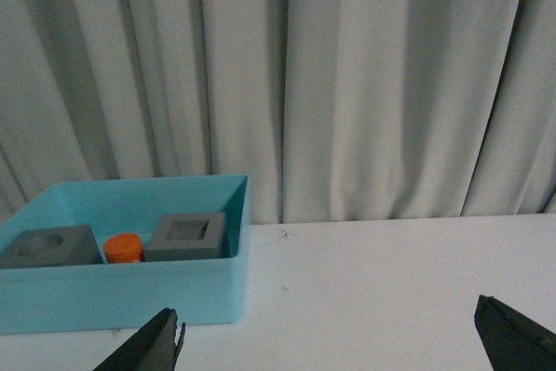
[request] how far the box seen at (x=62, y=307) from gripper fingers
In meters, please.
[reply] 0.416 meters
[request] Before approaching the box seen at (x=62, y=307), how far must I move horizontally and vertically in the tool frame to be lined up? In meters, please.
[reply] left 0.259 meters; down 0.219 meters
